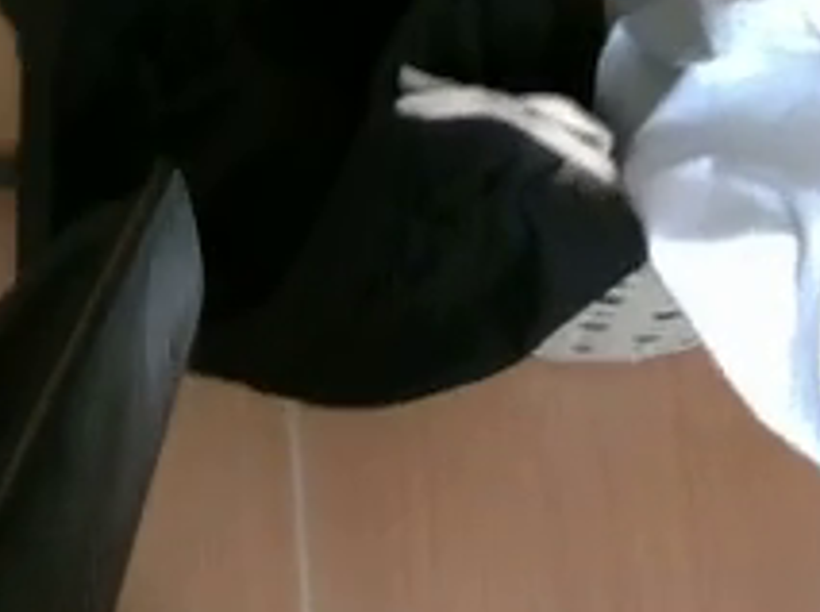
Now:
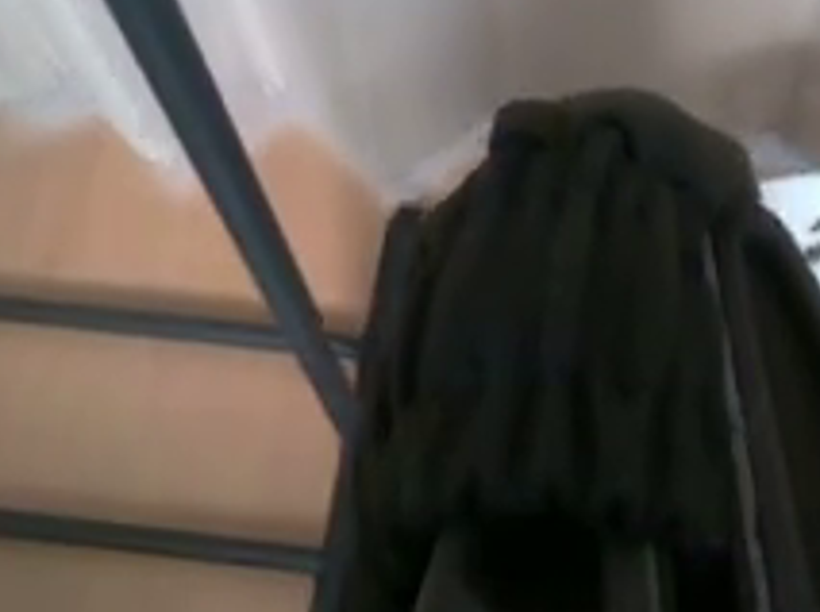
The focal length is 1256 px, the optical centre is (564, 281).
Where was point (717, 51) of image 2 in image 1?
out of view
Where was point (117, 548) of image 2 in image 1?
out of view
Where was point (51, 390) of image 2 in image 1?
out of view
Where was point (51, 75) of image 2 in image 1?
out of view
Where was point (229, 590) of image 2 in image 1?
out of view
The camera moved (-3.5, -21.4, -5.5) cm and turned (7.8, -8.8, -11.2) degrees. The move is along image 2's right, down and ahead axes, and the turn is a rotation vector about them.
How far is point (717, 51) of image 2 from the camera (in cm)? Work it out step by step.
Match in image 1: out of view, so can't triangulate
Depth ≈ 89.4 cm
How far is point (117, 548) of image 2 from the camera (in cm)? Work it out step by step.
Match in image 1: out of view, so can't triangulate
Depth ≈ 90.6 cm
